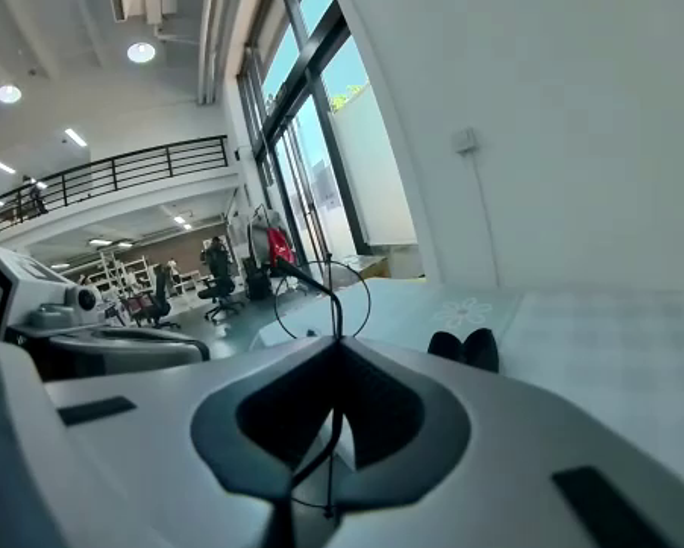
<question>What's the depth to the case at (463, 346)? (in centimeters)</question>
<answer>approx. 44.7 cm</answer>
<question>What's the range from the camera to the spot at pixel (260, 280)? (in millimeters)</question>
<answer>approx. 3885 mm</answer>
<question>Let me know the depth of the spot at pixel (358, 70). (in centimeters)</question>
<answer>approx. 133.8 cm</answer>
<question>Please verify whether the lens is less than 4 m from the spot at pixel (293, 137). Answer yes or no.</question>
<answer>yes</answer>
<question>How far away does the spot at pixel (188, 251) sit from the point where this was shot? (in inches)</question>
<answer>approx. 170.3 in</answer>
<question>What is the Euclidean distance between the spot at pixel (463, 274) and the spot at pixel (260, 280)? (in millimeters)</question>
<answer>approx. 3494 mm</answer>
